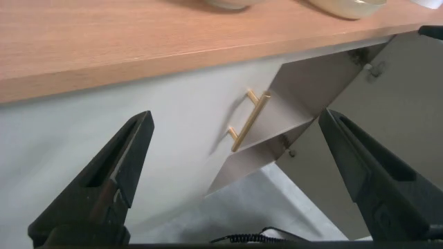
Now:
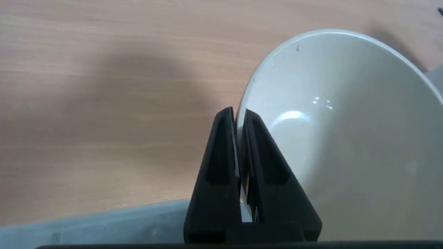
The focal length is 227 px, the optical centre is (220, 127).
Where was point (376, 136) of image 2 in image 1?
out of view
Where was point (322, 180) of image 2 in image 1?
out of view
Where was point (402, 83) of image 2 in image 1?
out of view
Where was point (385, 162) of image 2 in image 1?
out of view
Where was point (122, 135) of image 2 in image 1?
out of view
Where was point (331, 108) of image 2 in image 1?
out of view
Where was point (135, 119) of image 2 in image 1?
out of view
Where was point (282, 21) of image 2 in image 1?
out of view
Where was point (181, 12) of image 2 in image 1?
out of view
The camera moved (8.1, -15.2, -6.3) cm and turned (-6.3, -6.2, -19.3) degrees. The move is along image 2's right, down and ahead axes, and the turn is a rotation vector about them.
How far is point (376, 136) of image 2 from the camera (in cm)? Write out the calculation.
In image 1: out of view, so can't triangulate
Depth by eye ≈ 17.3 cm
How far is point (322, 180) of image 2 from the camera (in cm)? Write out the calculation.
In image 1: out of view, so can't triangulate
Depth by eye ≈ 17.9 cm
